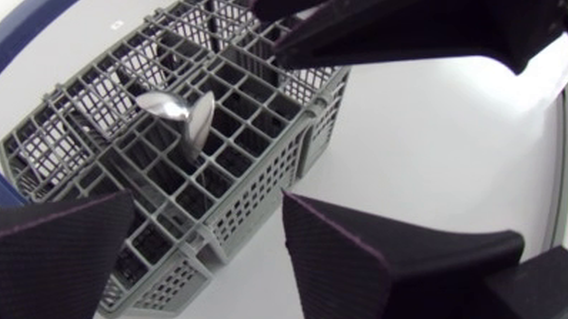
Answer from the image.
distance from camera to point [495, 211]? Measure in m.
About 0.28 meters
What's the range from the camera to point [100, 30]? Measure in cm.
About 38 centimeters
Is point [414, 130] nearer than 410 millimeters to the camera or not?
Yes
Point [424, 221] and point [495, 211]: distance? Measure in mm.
About 90 millimeters
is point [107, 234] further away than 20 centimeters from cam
No
